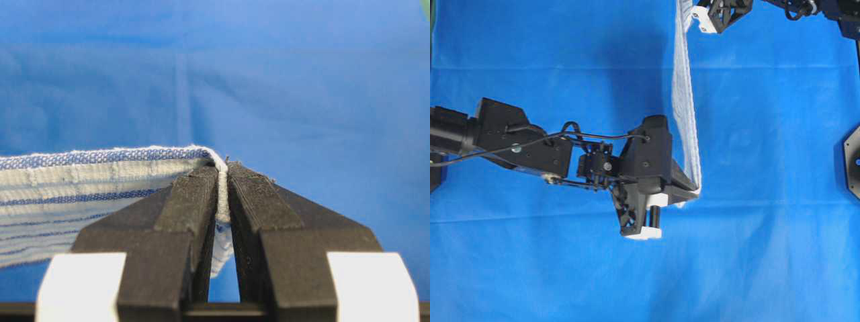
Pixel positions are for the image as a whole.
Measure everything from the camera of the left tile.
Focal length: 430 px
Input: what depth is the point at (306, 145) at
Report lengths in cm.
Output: 34.9 cm
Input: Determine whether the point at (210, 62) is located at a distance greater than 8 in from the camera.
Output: Yes
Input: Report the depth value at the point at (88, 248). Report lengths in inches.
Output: 3.0 in
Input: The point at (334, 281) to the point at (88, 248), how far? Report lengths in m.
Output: 0.042 m
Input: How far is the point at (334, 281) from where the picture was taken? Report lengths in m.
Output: 0.066 m
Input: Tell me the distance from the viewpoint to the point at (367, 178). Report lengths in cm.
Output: 34.2 cm
